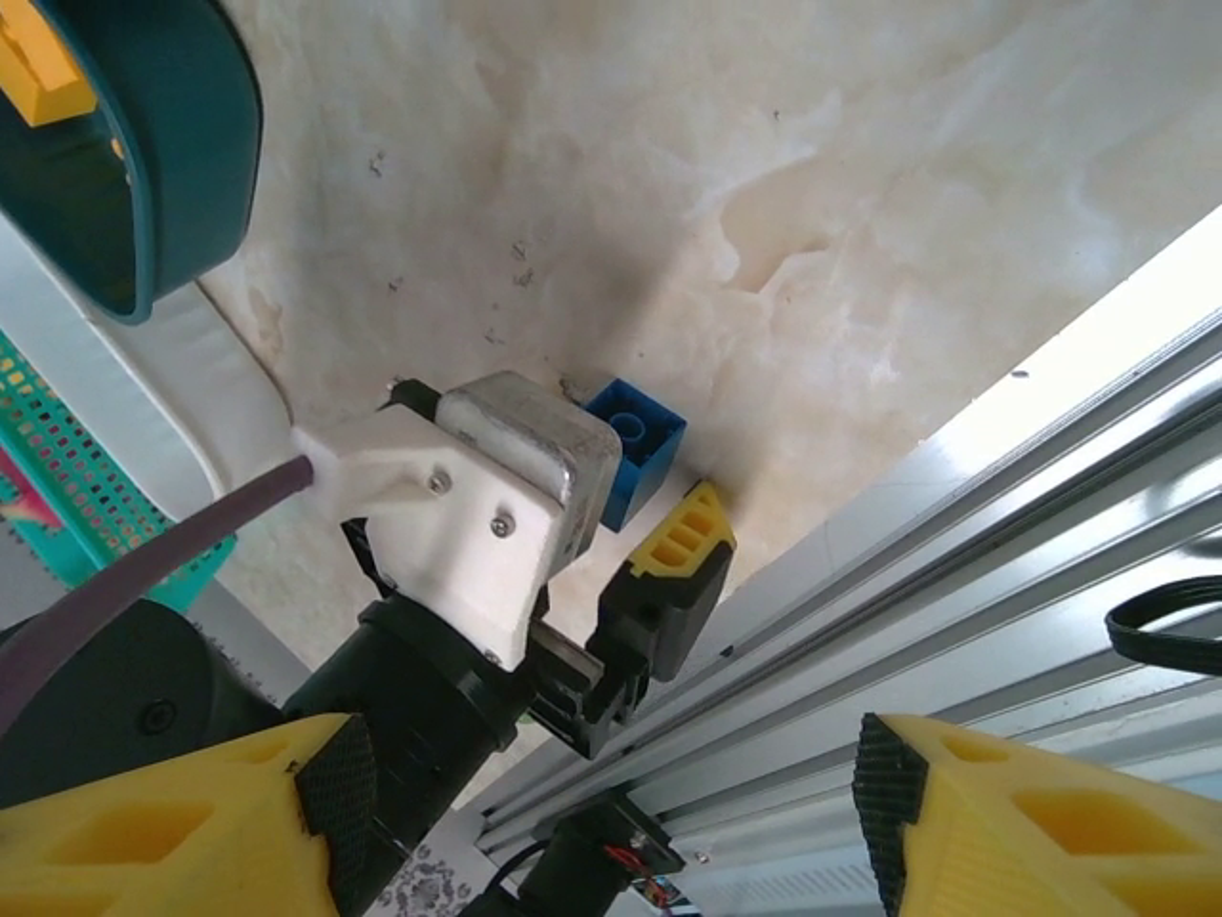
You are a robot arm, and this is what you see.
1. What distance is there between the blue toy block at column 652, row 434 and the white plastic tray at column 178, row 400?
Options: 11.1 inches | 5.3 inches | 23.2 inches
11.1 inches
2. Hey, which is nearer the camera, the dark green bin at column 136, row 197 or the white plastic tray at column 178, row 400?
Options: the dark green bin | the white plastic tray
the dark green bin
